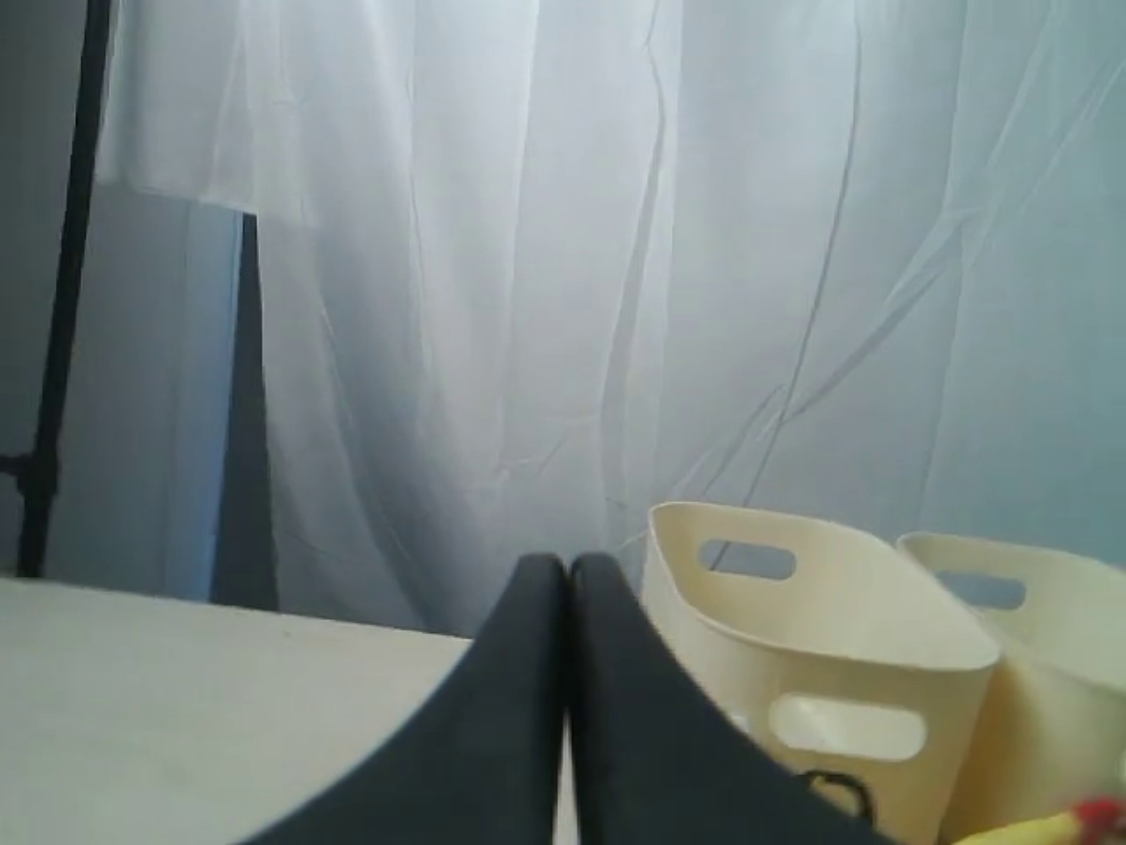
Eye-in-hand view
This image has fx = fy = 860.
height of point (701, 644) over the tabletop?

133 millimetres

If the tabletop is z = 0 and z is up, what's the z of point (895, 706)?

124 millimetres

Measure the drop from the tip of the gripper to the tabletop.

269 millimetres

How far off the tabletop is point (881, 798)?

73 millimetres

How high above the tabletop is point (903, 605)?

124 millimetres

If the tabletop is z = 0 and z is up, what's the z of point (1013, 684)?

125 millimetres

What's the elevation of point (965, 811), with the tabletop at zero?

40 millimetres

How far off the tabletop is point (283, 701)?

0 millimetres

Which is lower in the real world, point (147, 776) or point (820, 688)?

point (147, 776)

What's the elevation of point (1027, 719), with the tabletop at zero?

109 millimetres

